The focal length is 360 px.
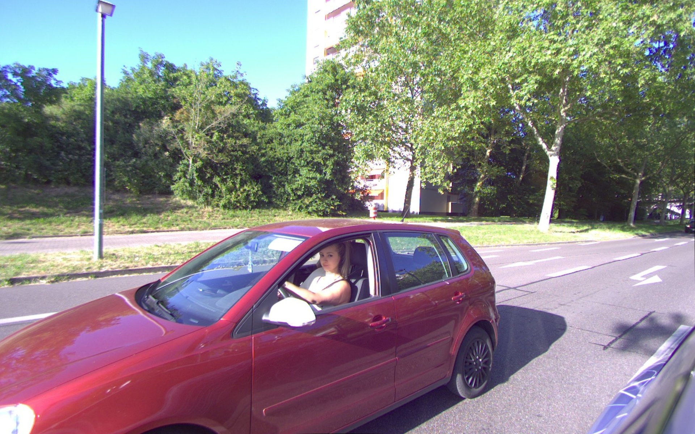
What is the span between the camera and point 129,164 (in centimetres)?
1883

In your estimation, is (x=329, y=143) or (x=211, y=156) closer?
(x=211, y=156)

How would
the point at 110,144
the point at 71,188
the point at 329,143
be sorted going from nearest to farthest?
the point at 71,188 → the point at 110,144 → the point at 329,143

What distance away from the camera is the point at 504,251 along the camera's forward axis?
1448cm

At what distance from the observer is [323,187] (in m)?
22.7

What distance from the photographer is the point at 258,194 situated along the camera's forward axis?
2134 centimetres

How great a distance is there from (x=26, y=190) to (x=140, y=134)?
5674 mm

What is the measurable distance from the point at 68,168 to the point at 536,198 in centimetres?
4220

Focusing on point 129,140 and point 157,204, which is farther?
point 129,140

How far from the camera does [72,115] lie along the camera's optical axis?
20236 mm

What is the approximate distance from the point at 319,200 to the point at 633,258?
15167mm

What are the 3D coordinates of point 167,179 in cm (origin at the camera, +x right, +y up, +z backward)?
(-950, 172, -1943)

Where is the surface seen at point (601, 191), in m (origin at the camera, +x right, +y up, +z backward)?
(34.11, 2.66, -47.43)

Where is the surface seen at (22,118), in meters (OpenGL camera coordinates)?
(-15.13, 4.33, -17.00)

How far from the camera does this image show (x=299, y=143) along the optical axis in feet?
74.6

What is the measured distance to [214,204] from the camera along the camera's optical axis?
63.4 feet

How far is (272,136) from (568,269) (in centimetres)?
1787

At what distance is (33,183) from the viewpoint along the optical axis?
17262 millimetres

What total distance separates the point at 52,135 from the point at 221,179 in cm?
825

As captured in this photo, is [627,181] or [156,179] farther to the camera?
[627,181]

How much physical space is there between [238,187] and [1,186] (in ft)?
34.5

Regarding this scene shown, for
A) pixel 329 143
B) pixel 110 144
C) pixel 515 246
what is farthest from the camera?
pixel 329 143

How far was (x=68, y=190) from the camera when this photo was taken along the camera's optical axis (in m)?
17.4
